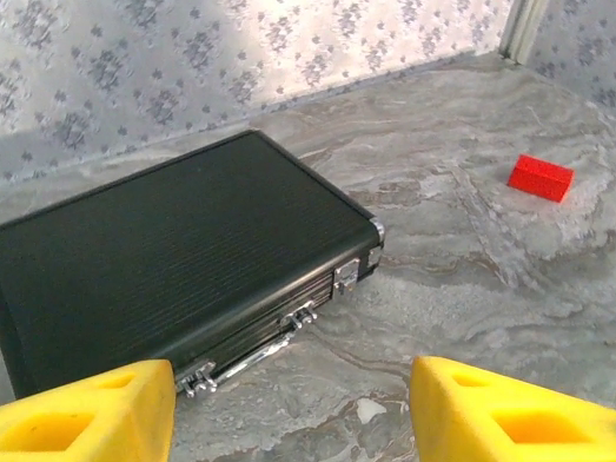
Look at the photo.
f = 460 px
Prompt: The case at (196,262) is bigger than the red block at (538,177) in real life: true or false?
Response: True

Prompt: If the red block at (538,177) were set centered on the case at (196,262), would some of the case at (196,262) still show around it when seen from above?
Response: Yes

